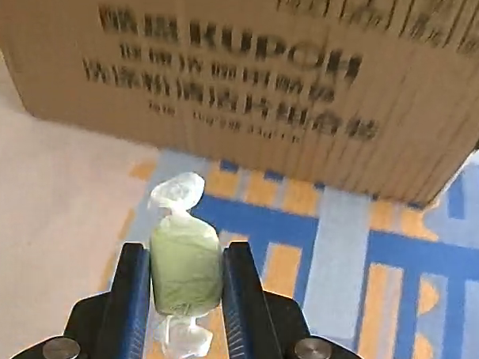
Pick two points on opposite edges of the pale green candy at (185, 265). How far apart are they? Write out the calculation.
True size ≈ 2.6 cm
Opposite edges: (183, 212), (188, 317)
Apparent size = √((188 - 183)² + (317 - 212)²) = 105 px
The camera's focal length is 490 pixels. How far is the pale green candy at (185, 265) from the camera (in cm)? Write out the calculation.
Depth = focal length · true size / apparent size = 490 · 2.6 / 105 = 12.1 cm
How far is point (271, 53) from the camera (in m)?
0.179
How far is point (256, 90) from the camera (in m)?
0.199
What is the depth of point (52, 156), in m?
0.263
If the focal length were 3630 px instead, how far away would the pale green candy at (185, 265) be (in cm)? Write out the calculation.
Depth = focal length · true size / apparent size = 3630 · 2.6 / 105 = 89.9 cm
